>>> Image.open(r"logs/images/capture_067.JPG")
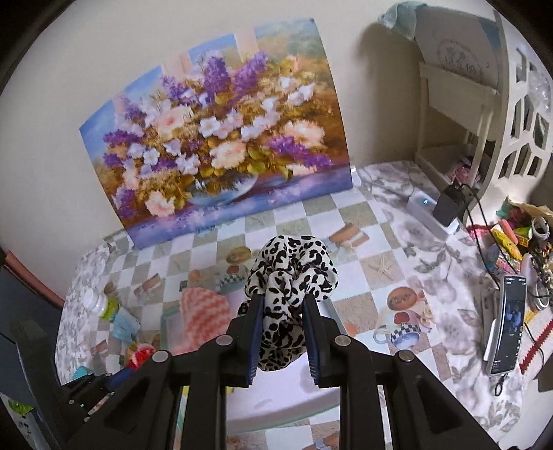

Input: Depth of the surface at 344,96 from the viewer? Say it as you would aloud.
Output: thirty-nine centimetres
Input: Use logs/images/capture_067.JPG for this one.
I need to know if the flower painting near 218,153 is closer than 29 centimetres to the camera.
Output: no
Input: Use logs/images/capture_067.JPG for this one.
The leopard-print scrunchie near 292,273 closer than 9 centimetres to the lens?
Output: no
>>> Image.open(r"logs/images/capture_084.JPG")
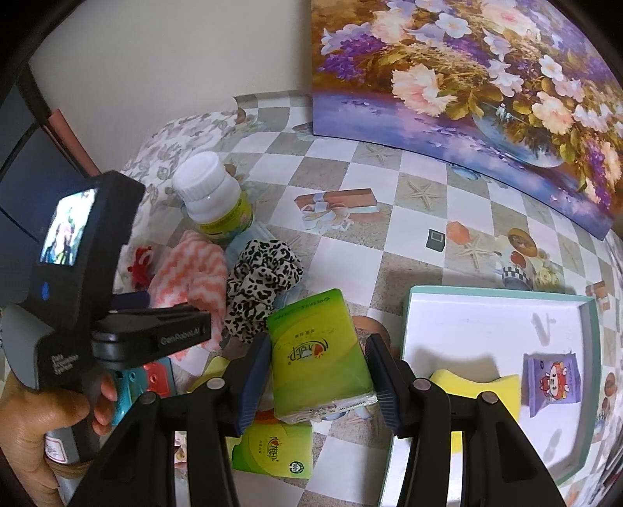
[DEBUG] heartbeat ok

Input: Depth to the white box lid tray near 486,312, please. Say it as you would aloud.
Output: nineteen centimetres
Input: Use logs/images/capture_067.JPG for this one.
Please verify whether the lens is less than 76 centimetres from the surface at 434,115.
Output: yes
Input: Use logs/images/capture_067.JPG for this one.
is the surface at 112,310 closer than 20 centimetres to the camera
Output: no
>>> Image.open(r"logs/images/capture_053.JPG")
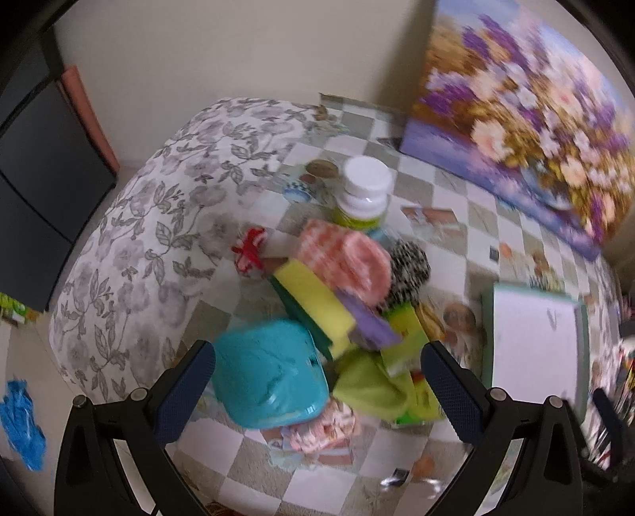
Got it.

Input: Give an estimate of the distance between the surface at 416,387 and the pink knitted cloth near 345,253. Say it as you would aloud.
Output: sixteen centimetres
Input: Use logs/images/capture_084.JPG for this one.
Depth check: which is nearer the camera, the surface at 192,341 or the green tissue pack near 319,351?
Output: the green tissue pack near 319,351
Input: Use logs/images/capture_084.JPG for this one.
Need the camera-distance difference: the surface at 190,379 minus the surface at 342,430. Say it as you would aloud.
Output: three centimetres
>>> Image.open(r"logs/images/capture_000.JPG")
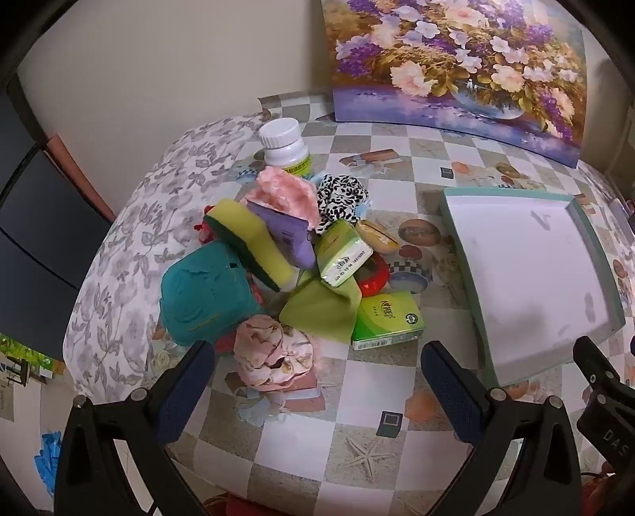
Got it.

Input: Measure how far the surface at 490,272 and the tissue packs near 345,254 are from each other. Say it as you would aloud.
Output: eighteen centimetres
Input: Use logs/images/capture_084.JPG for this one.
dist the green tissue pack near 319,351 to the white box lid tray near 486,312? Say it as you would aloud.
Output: nineteen centimetres
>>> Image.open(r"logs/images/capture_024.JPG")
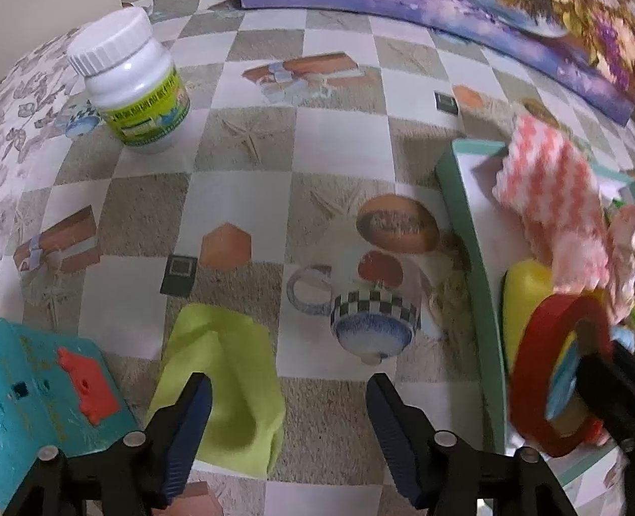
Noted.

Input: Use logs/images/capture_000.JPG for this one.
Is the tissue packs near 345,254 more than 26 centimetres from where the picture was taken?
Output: no
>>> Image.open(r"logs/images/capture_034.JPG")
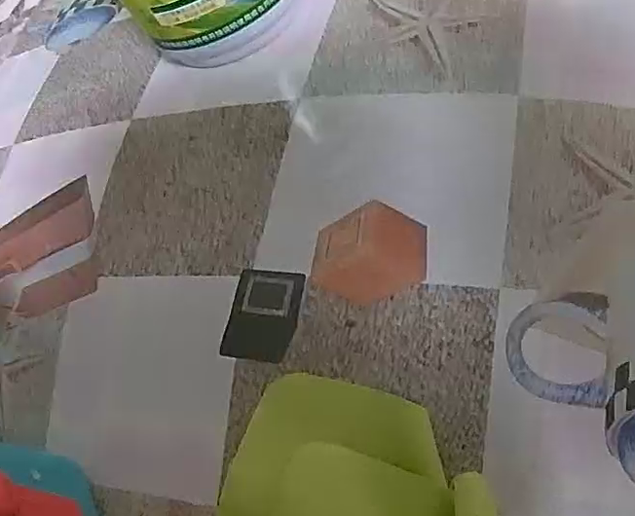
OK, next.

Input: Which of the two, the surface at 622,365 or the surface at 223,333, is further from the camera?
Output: the surface at 223,333
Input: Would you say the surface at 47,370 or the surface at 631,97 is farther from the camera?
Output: the surface at 47,370
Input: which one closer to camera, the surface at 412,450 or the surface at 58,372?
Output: the surface at 412,450
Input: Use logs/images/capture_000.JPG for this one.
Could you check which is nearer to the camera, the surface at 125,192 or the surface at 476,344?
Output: the surface at 476,344
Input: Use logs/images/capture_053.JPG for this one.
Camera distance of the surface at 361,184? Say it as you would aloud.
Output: twenty-two centimetres
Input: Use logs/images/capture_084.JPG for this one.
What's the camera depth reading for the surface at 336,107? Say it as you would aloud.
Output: twenty-eight centimetres
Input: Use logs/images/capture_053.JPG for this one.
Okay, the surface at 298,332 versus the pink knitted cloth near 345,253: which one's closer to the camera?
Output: the surface at 298,332
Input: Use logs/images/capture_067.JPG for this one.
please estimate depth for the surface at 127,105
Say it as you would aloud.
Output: thirty centimetres
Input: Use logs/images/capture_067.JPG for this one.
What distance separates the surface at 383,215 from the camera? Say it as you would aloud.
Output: thirty-nine centimetres
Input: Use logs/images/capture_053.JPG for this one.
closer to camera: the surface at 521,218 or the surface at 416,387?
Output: the surface at 416,387
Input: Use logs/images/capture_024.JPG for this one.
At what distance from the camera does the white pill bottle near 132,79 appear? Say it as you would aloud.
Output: thirteen centimetres
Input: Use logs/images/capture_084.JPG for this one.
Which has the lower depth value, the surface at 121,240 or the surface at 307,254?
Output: the surface at 121,240
